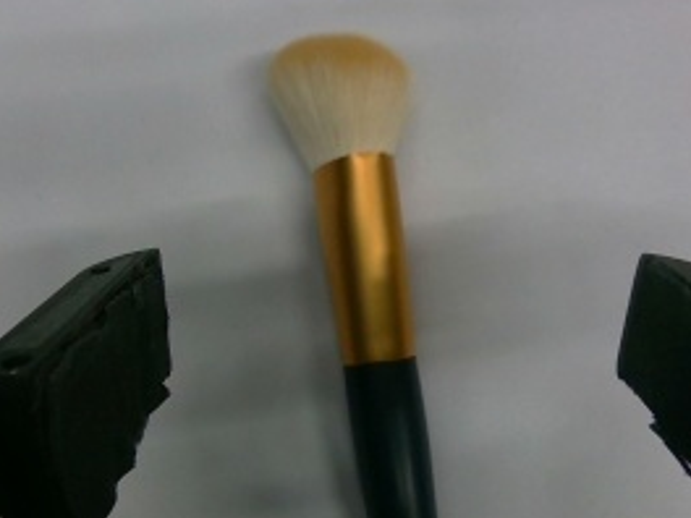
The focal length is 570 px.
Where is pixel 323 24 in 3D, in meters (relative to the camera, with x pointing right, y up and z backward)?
(-0.006, 0.063, -0.154)

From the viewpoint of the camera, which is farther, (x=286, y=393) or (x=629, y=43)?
(x=629, y=43)

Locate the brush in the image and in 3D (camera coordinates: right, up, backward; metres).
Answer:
[370, 265], at (0.005, -0.001, -0.126)

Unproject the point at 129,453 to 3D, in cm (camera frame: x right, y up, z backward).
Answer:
(-3.1, -2.8, -8.1)

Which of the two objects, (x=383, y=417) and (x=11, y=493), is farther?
(x=383, y=417)

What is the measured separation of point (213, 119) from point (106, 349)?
0.283 feet

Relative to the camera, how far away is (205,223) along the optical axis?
14.3 cm

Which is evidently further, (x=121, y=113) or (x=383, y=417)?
(x=121, y=113)

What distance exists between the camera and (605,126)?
15.3cm

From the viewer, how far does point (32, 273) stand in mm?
139

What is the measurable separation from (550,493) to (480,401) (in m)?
0.027

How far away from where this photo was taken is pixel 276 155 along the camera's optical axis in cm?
14.7

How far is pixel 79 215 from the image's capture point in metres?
0.142

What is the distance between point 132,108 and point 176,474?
0.092 m

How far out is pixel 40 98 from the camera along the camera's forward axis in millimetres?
147

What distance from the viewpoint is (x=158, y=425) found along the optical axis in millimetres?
134

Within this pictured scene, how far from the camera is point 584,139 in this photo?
0.152 meters

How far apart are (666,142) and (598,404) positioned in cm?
7.3
